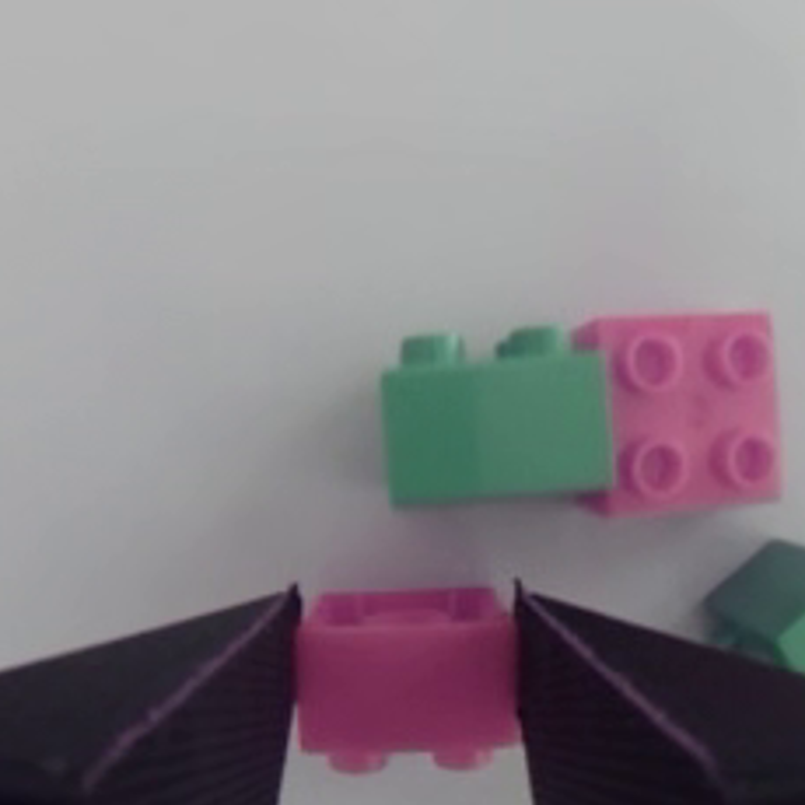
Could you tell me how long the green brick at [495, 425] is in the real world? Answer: That's around 3.1 cm.
